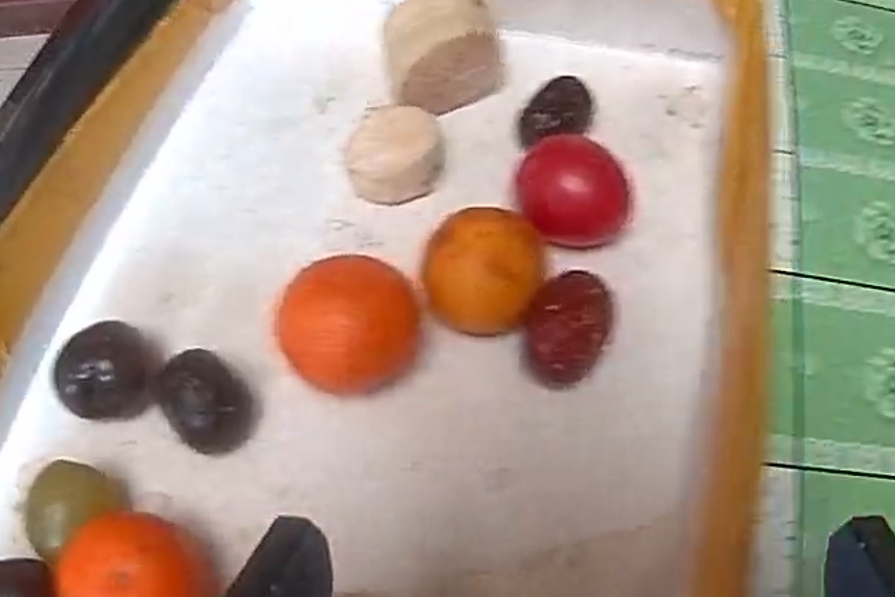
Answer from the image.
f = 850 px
From the camera's view, to catch the green fruit at [72, 491] before it topples sideways into the bright orange at [347, 318], put the support on its left or right side?
right
To find the green fruit at [72, 491] in the image after spotting the bright orange at [347, 318], should I look right or left?
left
Relative to the small dark fruit at [209, 405], is steering to the left a move toward or away from it?
toward
